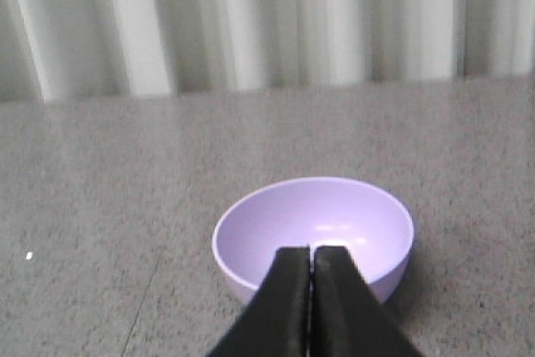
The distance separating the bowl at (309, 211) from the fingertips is 0.351 meters.
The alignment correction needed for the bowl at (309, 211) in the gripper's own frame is 0.001 meters right and 0.152 meters down.
